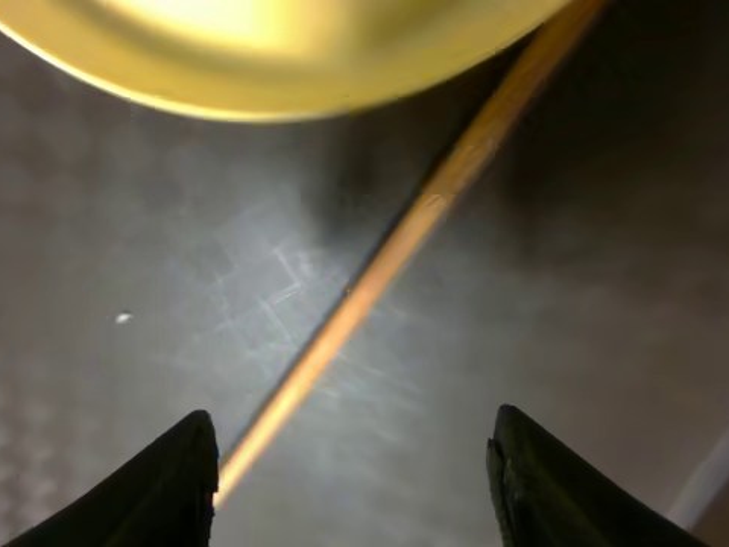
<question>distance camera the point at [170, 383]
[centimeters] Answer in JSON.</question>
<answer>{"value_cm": 15.7}</answer>
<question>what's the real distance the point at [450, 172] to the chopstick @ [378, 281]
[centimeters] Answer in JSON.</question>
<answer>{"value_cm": 3.5}</answer>
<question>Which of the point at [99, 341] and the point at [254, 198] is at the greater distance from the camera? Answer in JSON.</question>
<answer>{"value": "point at [99, 341]"}</answer>
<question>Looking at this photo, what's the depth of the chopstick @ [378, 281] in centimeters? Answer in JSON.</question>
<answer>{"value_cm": 13.8}</answer>
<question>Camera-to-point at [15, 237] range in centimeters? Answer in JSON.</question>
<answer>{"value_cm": 14.2}</answer>
